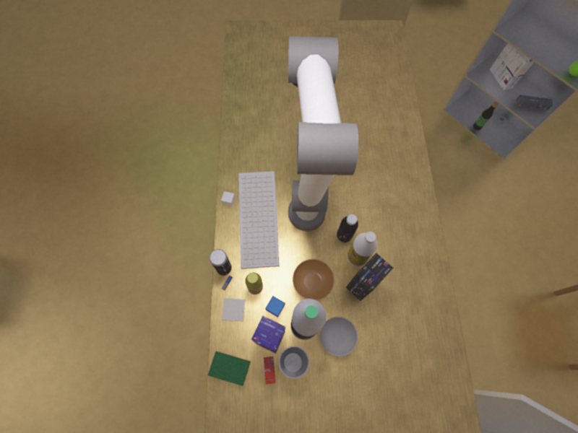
Measured from the camera, the tile seen at <233, 309> is 1.19 m away.
Along the camera's viewing axis, the box seen at <269, 334> is 0.99 m out.
A straight line from the tile seen at <233, 309> to the bottle seen at <307, 319> would be 0.35 m long.
In terms of distance to the camera, between the bowl seen at <313, 279> and the bottle seen at <307, 319> the larger belongs to the bowl.
Seen from the camera, point <336, 55> lies at a depth of 0.82 m.
The extra depth of point <461, 126> over point <300, 286> is 1.27 m.
Point <206, 265> lies at roughly 2.10 m from the camera.
Seen from the camera, point <460, 239> lies at a depth of 2.19 m.
